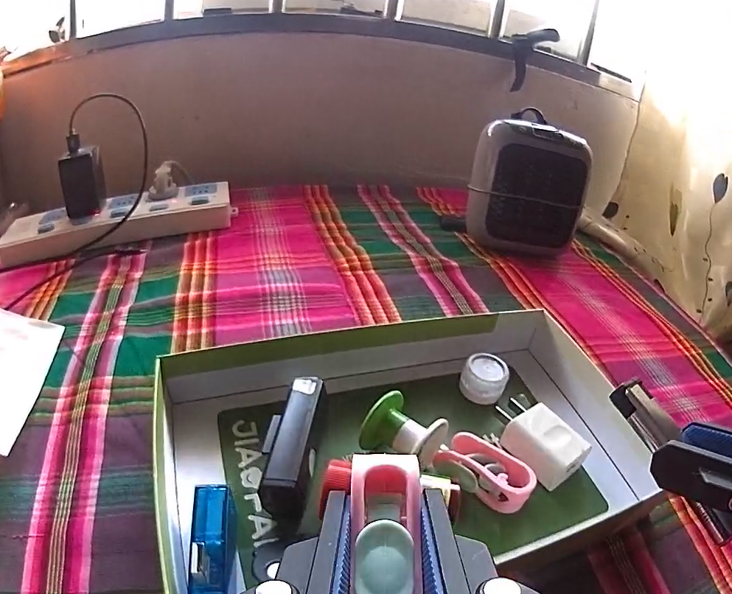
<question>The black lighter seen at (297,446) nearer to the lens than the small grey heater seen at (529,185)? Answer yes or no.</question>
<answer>yes</answer>
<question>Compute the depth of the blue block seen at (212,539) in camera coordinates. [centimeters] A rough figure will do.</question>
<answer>It's 15 cm away.</answer>
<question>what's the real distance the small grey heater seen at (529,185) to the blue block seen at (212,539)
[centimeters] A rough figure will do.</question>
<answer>They're about 40 cm apart.</answer>
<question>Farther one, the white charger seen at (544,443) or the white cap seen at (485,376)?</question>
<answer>That's the white cap.</answer>
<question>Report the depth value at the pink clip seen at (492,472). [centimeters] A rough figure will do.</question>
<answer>Its depth is about 20 cm.</answer>
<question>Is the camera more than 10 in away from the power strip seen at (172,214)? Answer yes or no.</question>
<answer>yes</answer>
